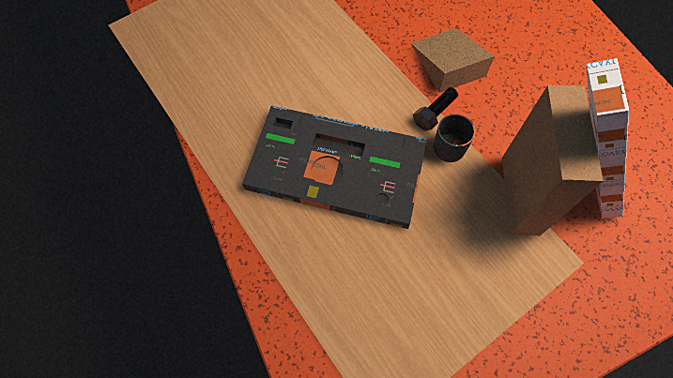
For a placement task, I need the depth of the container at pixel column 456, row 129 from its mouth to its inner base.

4 centimeters

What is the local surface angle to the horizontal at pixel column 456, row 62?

27°

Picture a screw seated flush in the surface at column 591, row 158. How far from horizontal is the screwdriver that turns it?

90°

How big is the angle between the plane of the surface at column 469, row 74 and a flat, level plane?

90°

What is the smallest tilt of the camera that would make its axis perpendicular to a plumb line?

68°

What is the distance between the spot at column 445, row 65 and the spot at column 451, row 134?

8 centimeters

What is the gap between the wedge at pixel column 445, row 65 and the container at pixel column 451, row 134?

6 centimeters

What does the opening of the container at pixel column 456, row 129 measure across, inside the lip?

4 centimeters

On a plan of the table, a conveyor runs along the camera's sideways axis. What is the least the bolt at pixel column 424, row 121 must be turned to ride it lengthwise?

45°

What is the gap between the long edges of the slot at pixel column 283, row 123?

1 centimeter

